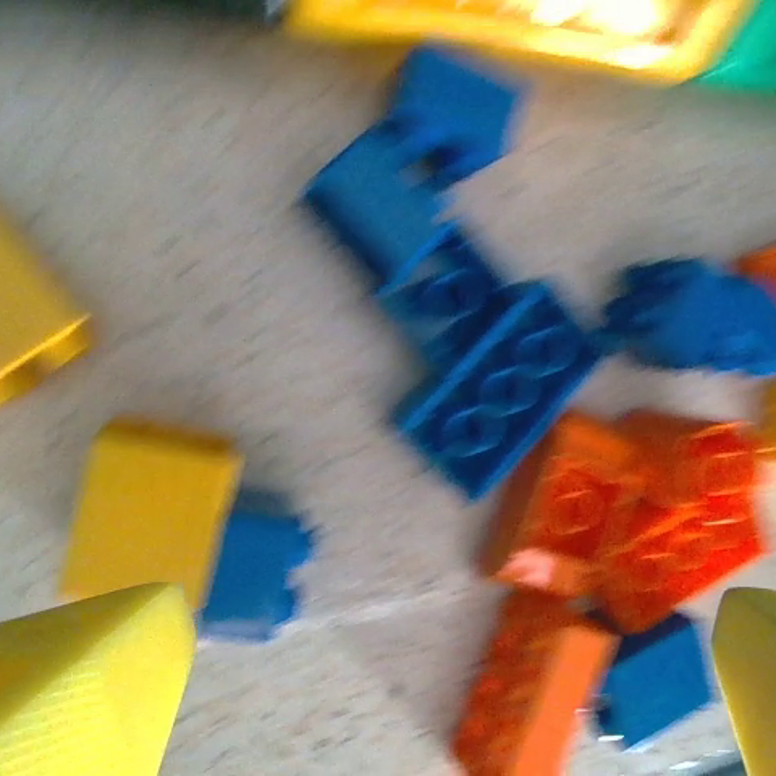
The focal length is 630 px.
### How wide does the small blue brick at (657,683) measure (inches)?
1.6 in.

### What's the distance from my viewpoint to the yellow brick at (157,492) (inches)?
5.7 in.

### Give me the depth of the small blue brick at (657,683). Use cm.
20.3 cm.

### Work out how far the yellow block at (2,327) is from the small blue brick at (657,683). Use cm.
20.8 cm.

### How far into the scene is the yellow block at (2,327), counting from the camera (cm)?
13.1 cm.

